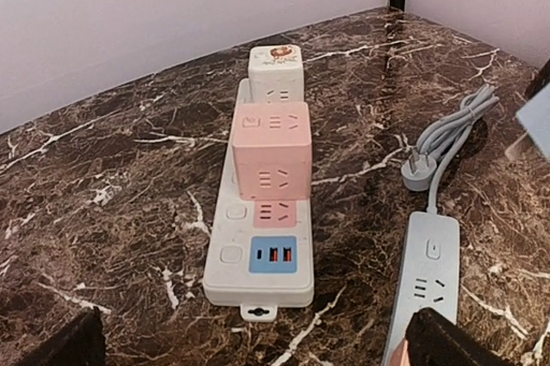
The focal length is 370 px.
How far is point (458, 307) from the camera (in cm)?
23.1
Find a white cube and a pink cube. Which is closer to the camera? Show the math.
White cube: pixel (276, 68), depth ≈ 36.8 cm
Pink cube: pixel (272, 132), depth ≈ 28.0 cm
Comparison: 28.0 < 36.8
Closer: pink cube
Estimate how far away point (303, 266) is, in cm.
24.9
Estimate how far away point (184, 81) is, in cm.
55.4
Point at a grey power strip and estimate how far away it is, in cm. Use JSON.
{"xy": [429, 274], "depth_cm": 23.2}
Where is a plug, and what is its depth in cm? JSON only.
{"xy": [419, 167], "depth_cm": 32.8}
